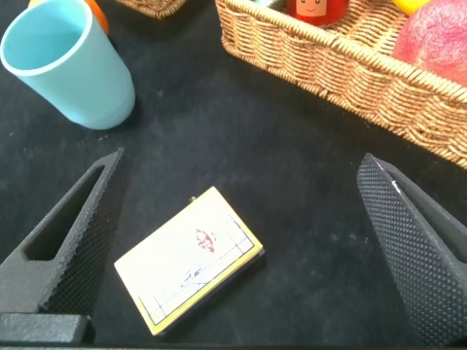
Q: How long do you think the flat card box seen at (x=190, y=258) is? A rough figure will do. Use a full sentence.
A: The actual length of the flat card box seen at (x=190, y=258) is close to 4 inches.
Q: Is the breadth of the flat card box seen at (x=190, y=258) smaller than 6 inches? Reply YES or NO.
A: YES.
